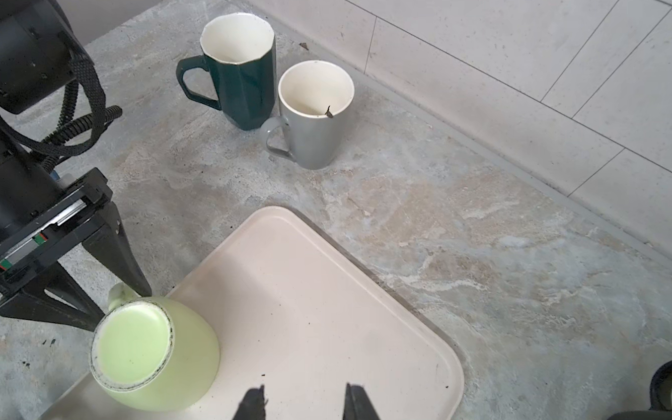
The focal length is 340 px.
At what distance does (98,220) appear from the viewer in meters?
0.212

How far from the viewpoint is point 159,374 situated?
219mm

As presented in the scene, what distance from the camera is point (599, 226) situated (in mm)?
443

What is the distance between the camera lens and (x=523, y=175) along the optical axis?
1.569 feet

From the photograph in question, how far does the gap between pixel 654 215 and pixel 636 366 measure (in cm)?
17.3

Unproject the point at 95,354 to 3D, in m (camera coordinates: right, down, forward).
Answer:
(-0.164, 0.092, 0.214)

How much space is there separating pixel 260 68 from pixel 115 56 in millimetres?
301

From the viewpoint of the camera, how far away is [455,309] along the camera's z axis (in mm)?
371

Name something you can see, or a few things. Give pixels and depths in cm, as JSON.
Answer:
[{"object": "green mug", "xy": [156, 354], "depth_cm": 22.1}]

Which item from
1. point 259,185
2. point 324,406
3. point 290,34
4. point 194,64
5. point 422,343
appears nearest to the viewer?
point 324,406

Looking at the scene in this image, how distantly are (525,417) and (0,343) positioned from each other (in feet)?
1.672

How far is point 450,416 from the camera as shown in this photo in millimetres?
308

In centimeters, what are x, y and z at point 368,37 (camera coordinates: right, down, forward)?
(4.6, -24.1, 51.9)

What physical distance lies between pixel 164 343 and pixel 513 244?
38.0cm

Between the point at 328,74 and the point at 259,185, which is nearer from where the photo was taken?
the point at 328,74

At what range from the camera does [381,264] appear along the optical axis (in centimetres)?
38.5

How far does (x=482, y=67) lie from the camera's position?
44.8 centimetres
